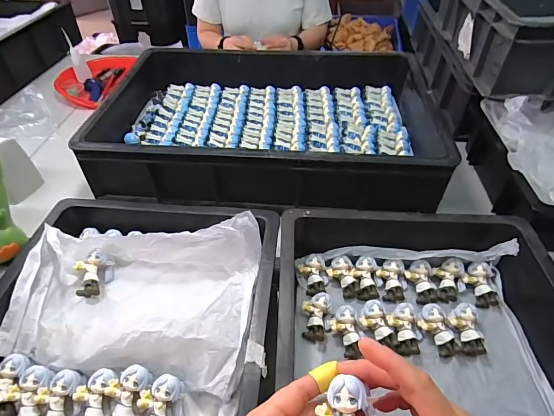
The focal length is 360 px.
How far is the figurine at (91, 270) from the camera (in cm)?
45.1
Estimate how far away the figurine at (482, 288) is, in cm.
47.9
